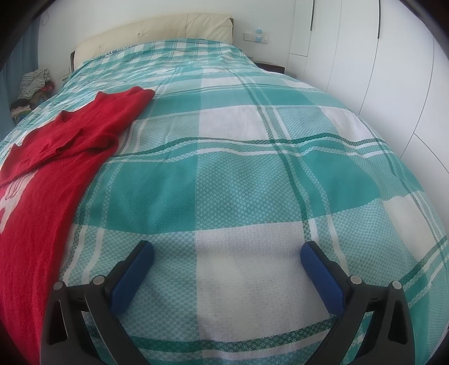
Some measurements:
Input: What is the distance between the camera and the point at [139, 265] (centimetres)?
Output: 7.5 cm
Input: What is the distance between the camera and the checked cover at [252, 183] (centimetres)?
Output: 12.6 cm
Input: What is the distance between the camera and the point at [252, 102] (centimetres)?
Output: 21.9 cm
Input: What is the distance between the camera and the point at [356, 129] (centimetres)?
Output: 18.6 cm
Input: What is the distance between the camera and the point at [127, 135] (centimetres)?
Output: 17.9 cm
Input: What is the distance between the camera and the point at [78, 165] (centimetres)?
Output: 12.5 cm
